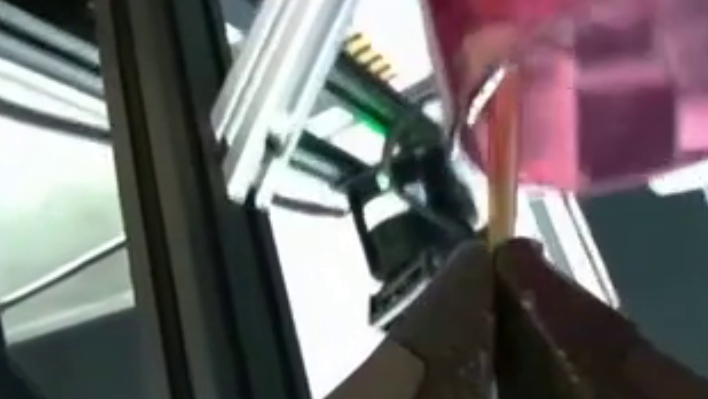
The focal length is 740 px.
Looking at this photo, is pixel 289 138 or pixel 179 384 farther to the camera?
pixel 289 138

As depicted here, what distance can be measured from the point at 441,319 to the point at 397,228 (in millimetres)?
372

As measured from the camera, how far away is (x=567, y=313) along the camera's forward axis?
0.262ft

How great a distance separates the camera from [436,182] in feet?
1.46

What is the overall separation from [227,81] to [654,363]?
6.91 inches

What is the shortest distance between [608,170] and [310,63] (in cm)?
11.9

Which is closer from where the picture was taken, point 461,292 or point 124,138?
point 461,292

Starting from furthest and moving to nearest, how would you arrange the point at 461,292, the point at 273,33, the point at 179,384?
the point at 273,33 → the point at 179,384 → the point at 461,292

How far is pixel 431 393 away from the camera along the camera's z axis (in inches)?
2.54

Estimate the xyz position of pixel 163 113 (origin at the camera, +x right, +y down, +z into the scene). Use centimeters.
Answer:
(-5.2, -2.4, 20.8)

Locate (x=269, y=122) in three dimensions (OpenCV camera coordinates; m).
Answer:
(-0.024, -0.023, 0.218)

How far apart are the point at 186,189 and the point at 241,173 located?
2.0 cm

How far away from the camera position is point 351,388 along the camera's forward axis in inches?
2.61

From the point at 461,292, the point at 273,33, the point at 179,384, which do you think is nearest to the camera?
the point at 461,292

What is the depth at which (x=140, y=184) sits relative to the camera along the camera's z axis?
203mm

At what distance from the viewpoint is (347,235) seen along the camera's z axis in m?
0.49

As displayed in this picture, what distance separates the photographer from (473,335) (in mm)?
75

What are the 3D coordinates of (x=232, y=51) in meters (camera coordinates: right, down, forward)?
(-0.041, -0.050, 0.253)

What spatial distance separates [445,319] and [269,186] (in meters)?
0.15

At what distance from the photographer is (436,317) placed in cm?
8.0

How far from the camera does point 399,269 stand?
45.0 centimetres

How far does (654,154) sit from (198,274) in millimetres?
116

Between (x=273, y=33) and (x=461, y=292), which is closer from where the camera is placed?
(x=461, y=292)
